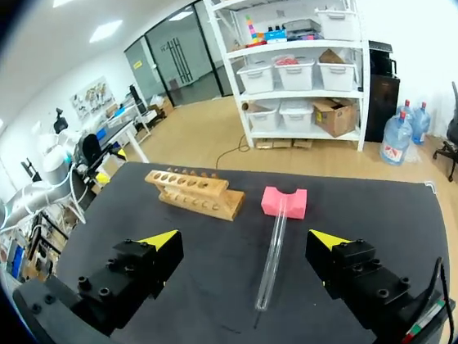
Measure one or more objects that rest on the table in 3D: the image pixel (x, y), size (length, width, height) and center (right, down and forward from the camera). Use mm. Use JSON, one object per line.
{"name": "pink block", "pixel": [296, 206], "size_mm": [80, 42, 41], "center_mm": [106, 62, 311]}
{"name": "wooden test tube rack", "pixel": [181, 192], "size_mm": [236, 65, 86], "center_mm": [-92, 48, 386]}

